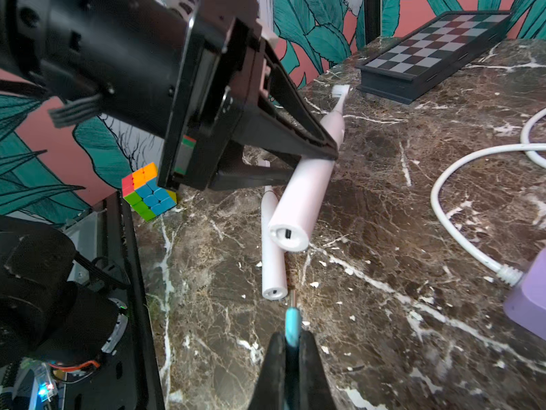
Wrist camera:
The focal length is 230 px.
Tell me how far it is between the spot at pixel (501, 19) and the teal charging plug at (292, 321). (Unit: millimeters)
584 mm
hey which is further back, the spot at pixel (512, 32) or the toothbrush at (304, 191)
the spot at pixel (512, 32)
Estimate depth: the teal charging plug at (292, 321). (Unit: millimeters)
89 mm
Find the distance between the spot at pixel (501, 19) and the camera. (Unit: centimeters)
37.2 cm
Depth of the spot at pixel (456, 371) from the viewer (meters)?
0.147 m
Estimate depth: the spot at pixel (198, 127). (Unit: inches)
4.5 in
